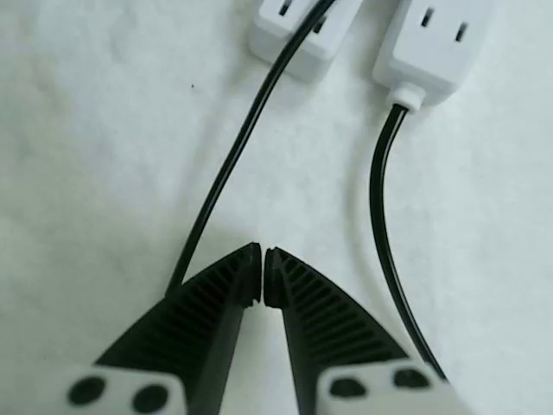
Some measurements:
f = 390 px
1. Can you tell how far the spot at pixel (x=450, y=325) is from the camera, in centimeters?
14.0 cm
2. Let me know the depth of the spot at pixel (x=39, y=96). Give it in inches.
5.5 in
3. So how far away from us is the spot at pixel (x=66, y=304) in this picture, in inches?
5.3 in
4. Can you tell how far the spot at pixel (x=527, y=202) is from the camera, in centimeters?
14.5 cm
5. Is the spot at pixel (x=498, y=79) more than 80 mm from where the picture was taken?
yep
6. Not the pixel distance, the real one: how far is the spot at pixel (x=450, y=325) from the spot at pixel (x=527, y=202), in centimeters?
5.4 cm
